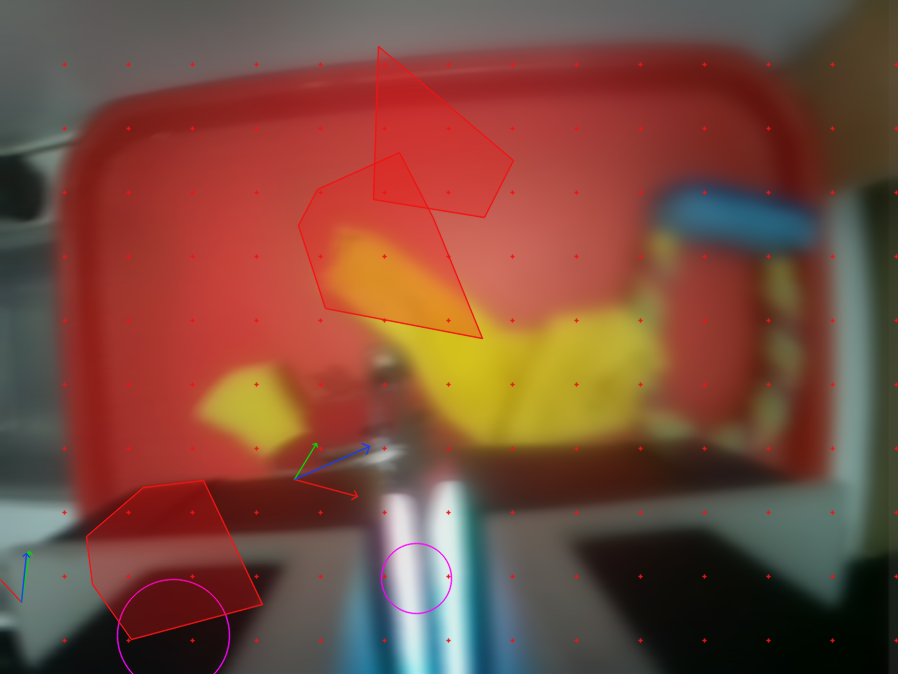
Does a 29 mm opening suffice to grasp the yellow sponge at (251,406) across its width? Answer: no
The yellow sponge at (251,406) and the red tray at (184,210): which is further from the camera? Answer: The red tray is the more distant one.
